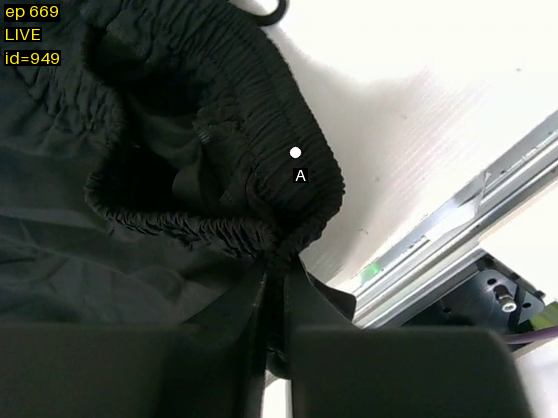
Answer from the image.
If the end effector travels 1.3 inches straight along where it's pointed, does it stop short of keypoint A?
yes
